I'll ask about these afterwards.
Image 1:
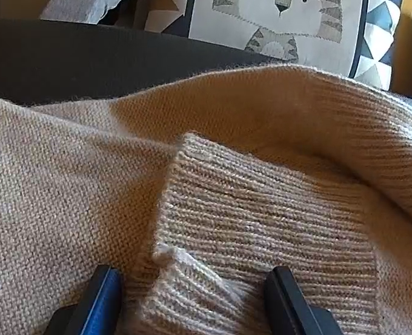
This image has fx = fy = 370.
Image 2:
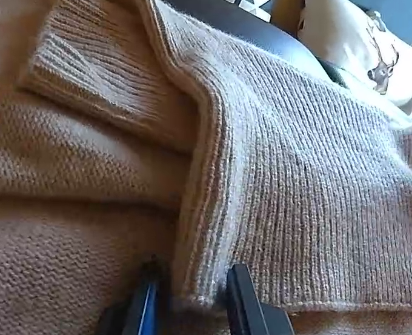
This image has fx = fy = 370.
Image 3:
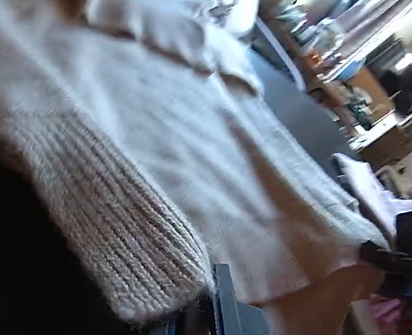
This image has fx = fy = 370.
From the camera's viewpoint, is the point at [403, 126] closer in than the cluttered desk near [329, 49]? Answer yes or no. No.
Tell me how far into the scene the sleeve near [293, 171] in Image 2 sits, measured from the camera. 16 cm.
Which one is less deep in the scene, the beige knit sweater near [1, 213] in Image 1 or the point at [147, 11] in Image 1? The beige knit sweater near [1, 213] in Image 1 is closest.
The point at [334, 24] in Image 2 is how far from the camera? 83 cm, roughly.
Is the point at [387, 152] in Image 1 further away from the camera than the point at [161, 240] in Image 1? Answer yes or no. Yes.
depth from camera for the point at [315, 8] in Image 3 203 cm, roughly.
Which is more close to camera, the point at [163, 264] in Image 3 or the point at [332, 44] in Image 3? The point at [163, 264] in Image 3 sits closer.
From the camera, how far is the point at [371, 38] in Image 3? I'd estimate 211 cm.
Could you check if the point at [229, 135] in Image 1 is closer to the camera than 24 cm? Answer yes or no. Yes.
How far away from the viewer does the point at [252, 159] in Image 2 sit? Looks like 15 cm.
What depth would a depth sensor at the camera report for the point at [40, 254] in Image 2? That's 11 cm.
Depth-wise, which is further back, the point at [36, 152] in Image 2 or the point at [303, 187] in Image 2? The more distant is the point at [303, 187] in Image 2.
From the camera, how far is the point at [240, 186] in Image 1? The camera is 14 cm from the point at [240, 186] in Image 1.
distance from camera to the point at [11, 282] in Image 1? The depth is 10 cm.
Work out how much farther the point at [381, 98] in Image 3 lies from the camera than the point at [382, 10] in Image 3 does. The gap is 56 cm.
